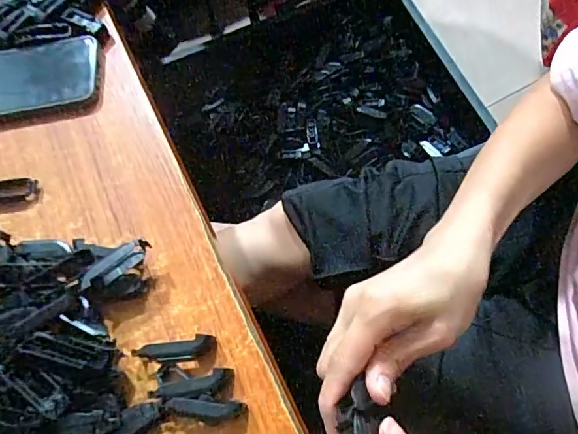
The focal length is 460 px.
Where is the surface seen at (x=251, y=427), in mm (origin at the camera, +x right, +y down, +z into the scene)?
(-25, 138, 308)

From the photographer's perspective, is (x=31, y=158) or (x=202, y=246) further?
(x=31, y=158)

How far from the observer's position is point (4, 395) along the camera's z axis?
302mm

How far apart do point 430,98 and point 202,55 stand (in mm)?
419

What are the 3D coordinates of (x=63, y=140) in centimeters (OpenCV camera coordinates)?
(-20.1, -6.9, 43.2)

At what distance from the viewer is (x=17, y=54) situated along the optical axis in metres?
0.471

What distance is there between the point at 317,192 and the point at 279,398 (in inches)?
8.62

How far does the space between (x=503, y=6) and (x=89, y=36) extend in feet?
3.338

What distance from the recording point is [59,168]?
42.0 centimetres

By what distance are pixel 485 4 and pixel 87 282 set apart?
3.775 feet

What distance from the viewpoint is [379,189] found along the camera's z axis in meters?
0.457

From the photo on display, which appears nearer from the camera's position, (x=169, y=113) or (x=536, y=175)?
(x=536, y=175)

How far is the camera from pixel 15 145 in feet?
1.445

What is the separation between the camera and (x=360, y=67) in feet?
2.736

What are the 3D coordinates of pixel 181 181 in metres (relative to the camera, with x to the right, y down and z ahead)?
(-0.088, -0.029, 0.393)

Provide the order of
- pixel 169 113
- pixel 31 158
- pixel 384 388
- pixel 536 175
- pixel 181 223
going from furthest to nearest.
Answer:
pixel 169 113 > pixel 31 158 > pixel 181 223 > pixel 536 175 > pixel 384 388

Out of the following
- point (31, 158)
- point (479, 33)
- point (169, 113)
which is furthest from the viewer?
point (479, 33)

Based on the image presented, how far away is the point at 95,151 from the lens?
423 millimetres

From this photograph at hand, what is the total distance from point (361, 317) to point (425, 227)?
21.8 centimetres

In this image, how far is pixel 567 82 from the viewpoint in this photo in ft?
1.068

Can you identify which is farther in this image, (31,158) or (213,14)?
(213,14)

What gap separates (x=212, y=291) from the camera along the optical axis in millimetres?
353

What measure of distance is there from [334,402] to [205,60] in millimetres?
744
